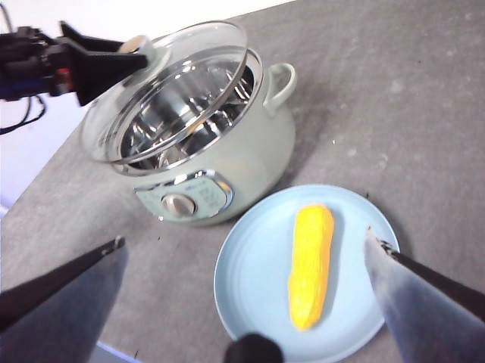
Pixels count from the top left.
The end effector reaches the lid at [163, 91] with its fingertips after moving 127 mm to the left, 12 mm up and 414 mm forward.
